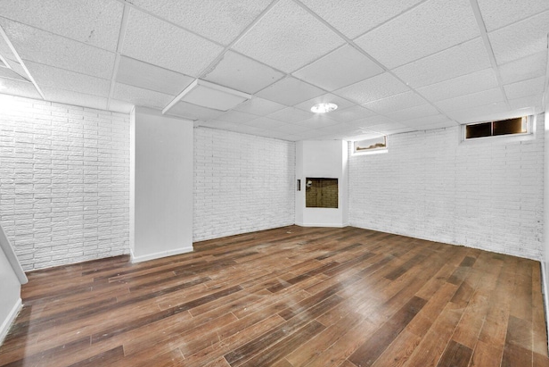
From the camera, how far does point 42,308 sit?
2.37m

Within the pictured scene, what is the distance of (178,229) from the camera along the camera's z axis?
4096mm

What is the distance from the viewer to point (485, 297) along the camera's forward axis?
2.64 meters

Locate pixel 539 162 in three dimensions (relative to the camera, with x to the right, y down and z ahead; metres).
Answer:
(4.63, -0.36, 3.86)

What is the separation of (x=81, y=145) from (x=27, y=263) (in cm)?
190

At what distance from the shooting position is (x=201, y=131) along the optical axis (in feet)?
16.4

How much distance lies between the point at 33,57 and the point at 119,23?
126cm

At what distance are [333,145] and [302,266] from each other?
419cm

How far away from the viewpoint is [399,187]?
5.74 metres

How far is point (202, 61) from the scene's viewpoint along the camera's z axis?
2247 millimetres

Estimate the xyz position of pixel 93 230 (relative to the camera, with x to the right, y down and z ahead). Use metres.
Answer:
(-3.08, 0.80, 3.75)

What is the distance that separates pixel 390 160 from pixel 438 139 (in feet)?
3.72

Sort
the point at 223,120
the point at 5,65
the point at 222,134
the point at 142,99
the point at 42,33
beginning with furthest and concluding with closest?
the point at 222,134, the point at 223,120, the point at 142,99, the point at 5,65, the point at 42,33

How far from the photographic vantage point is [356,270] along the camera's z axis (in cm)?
340

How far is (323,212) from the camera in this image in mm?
6656

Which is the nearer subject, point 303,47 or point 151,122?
point 303,47

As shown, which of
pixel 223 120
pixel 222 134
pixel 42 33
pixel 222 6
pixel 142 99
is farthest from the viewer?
pixel 222 134

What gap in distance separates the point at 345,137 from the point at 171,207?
473 centimetres

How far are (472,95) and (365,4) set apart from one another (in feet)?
8.93

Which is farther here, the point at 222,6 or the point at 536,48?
the point at 536,48

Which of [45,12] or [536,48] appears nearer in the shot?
[45,12]

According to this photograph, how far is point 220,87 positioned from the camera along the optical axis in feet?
9.27

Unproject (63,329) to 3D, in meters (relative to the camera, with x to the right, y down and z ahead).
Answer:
(-1.93, 1.34, 2.04)
